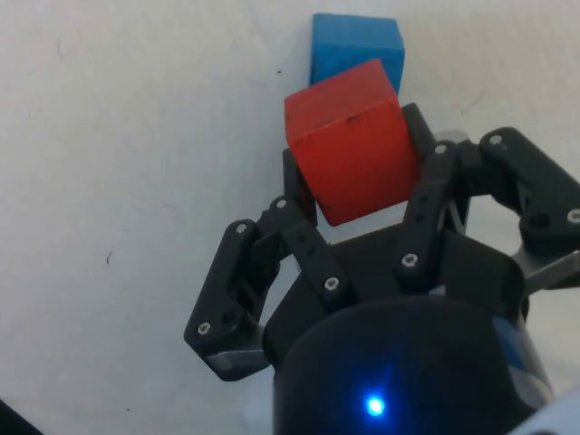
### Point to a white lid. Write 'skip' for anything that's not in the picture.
skip

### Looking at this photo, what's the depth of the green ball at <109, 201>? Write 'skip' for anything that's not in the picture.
skip

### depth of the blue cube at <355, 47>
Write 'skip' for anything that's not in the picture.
28.5 centimeters

